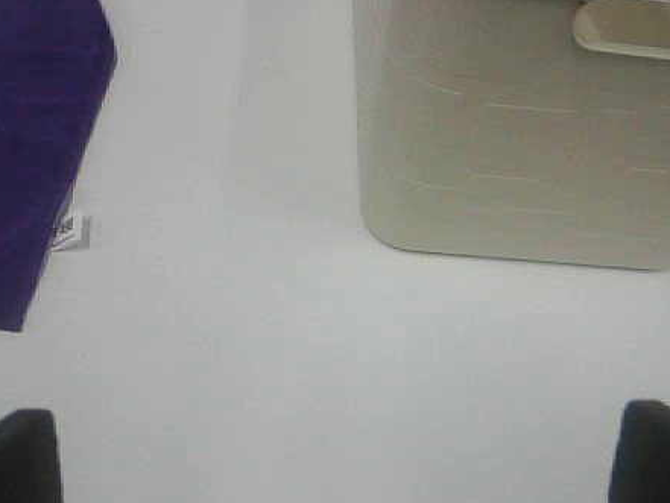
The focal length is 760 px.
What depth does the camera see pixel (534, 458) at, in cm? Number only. 39.2
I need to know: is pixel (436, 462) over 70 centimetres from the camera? no
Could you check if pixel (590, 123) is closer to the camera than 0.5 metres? yes
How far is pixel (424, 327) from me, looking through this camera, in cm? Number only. 43.7
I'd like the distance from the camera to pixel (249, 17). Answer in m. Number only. 0.607
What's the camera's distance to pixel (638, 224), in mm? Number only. 438
